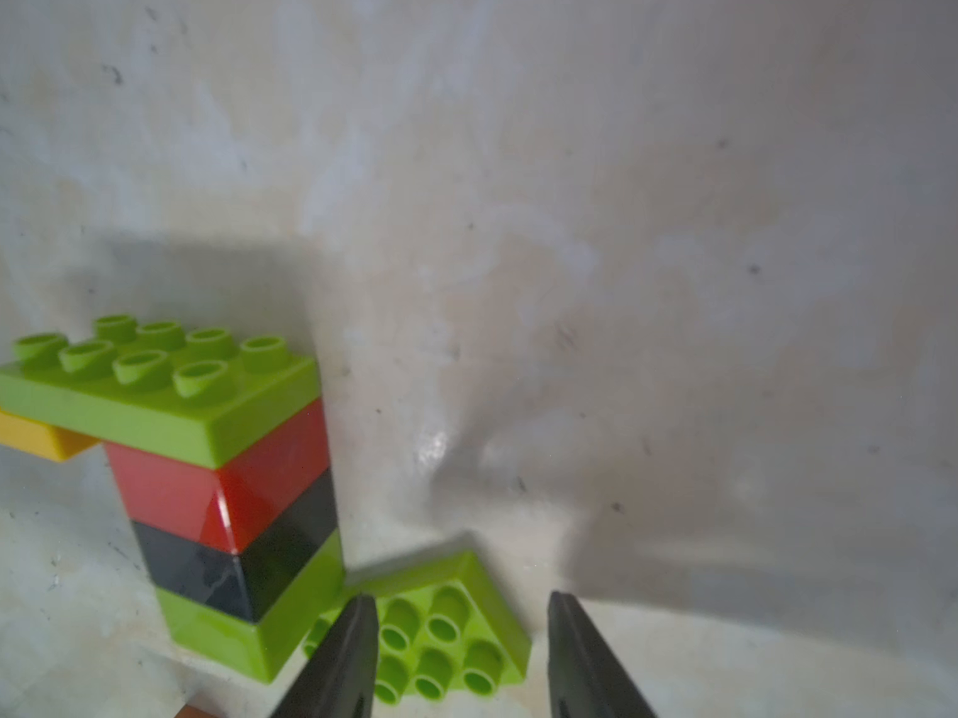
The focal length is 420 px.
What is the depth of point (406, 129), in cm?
7.6
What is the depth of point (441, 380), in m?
0.093
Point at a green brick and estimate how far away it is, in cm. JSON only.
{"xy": [177, 394], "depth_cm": 8.8}
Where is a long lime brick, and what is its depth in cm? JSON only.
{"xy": [454, 637], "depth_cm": 10.4}
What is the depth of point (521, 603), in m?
0.108
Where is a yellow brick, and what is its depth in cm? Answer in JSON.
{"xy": [30, 436], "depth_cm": 10.0}
